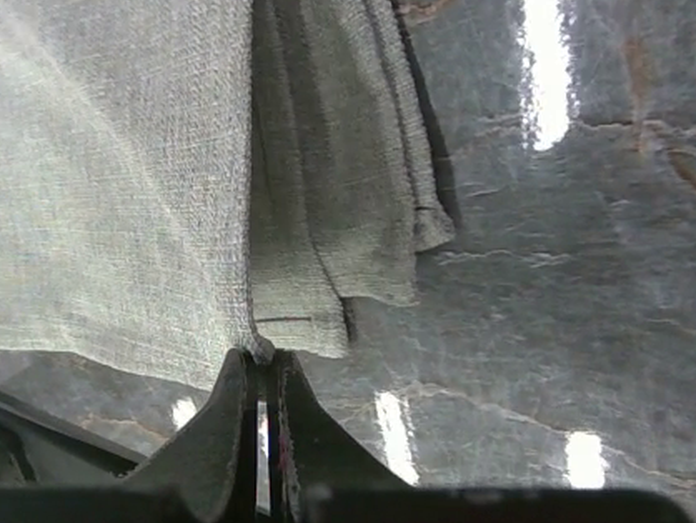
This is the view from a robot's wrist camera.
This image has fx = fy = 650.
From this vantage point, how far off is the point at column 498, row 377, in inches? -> 6.2
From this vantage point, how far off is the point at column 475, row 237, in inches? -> 5.8
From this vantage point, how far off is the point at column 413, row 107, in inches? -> 5.5
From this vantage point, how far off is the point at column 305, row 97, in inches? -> 6.0
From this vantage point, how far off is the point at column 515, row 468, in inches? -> 6.6
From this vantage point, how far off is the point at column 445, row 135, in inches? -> 5.5
